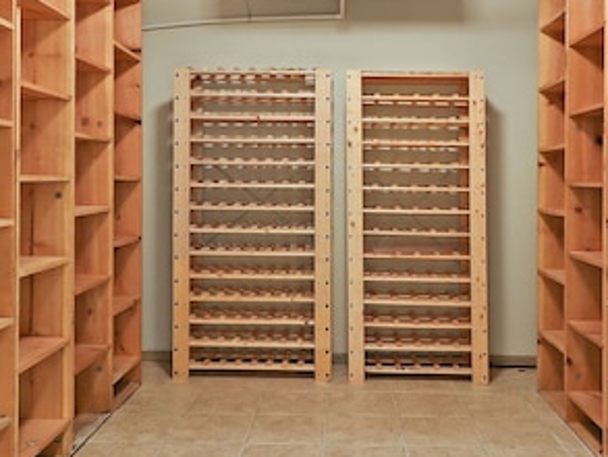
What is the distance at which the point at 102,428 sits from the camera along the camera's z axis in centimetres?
331

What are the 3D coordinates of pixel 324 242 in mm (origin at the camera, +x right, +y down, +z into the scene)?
(126, 72, 3997)

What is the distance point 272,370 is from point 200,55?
198cm

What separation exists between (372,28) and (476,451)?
253 cm

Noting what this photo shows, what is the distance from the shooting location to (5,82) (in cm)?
235

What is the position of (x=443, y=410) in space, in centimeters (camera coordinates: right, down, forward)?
(70, 91, 351)

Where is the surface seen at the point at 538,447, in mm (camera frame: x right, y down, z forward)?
(1018, 941, 3009)

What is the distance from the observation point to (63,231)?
2.89 meters

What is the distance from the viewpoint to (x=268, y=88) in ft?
14.1

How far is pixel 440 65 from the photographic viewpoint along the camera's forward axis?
4202mm

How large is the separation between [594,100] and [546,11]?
70 centimetres

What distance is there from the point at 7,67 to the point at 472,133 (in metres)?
2.48

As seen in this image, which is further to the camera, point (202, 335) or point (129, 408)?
point (202, 335)

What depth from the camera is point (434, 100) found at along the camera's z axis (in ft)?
12.8

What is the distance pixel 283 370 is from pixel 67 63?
6.98 feet

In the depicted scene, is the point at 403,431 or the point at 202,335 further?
the point at 202,335

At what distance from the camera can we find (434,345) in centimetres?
397

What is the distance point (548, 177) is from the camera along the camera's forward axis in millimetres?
3650

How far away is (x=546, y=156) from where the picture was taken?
3.66 metres

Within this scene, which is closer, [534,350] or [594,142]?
[594,142]

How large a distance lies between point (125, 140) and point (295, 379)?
1669 millimetres
